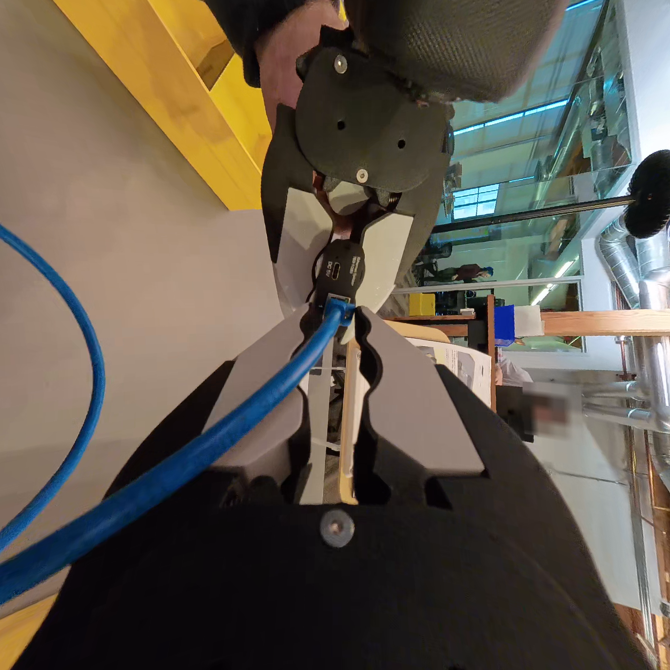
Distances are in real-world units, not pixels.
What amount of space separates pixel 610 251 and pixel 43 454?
4.364 metres

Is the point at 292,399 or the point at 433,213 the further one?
the point at 433,213

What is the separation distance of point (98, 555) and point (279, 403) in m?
0.044

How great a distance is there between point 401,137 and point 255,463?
15.2 centimetres

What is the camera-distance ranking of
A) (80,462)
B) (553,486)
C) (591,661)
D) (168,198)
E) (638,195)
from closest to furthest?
(591,661)
(553,486)
(80,462)
(168,198)
(638,195)

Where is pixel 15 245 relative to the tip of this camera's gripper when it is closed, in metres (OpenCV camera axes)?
(-0.220, -0.047, 0.040)

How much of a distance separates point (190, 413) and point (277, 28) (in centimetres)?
20.6

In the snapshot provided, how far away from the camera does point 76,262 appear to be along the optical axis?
0.890 ft

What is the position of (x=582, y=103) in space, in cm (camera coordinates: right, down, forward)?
(370.6, -347.1, 421.4)

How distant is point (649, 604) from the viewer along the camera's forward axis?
9.597 feet

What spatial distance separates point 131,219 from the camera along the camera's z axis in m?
0.317

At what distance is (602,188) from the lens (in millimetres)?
3068

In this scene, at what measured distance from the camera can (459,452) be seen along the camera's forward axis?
6.7 centimetres

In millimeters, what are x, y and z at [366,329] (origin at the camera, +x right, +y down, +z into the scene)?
(13, -2, 114)

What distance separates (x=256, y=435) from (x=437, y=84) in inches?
3.82

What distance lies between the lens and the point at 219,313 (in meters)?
0.433

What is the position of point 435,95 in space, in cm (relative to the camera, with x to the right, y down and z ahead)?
(3.0, -7.2, 8.4)

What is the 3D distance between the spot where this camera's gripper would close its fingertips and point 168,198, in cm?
33.7

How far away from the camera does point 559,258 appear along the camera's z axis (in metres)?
4.299

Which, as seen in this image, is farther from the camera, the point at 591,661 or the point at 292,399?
the point at 292,399

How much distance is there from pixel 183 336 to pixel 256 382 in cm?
34.1

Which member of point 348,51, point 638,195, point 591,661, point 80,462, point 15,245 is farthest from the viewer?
point 638,195

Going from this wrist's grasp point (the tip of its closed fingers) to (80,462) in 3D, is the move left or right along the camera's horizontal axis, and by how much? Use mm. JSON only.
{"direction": "left", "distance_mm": 247}

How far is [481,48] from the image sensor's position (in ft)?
0.198

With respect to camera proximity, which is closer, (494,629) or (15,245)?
(494,629)

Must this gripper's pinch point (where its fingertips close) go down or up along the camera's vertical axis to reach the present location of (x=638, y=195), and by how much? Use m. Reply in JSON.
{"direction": "up", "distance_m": 0.696}

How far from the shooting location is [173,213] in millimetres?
364
